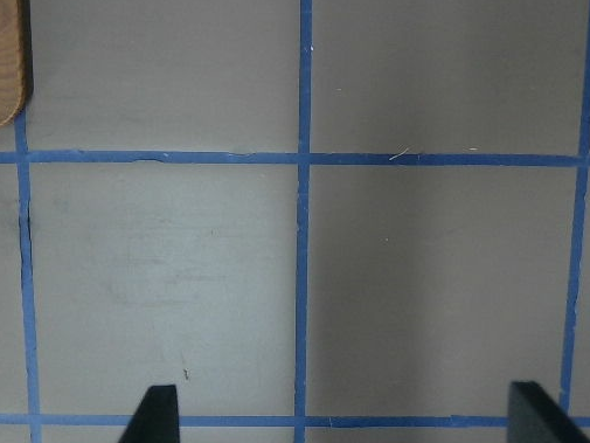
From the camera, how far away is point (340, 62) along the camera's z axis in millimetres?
450

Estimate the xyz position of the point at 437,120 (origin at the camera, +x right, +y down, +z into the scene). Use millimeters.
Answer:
(122, -86, 457)

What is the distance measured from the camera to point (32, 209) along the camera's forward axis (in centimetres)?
47.1

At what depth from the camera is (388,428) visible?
501 millimetres

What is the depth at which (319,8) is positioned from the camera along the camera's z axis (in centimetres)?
44.3

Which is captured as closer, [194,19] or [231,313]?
[194,19]

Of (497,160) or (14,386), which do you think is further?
(14,386)

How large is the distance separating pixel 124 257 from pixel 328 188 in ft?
0.62

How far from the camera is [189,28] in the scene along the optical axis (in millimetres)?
446

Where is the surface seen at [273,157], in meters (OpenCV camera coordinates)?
(-0.018, -0.055, 0.463)

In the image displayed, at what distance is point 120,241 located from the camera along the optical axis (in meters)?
0.47

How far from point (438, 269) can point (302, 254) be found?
0.398ft

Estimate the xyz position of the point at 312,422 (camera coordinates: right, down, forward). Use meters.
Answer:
(0.016, 0.183, 0.500)

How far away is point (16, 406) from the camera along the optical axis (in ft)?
1.64

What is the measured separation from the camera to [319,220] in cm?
47.1

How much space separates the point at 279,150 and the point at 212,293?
0.461 feet

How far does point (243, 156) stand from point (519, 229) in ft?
0.82

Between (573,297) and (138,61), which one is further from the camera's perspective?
(573,297)

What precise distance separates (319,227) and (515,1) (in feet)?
0.82

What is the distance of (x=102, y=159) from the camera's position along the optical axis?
0.46m

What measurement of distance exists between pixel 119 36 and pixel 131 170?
112 millimetres
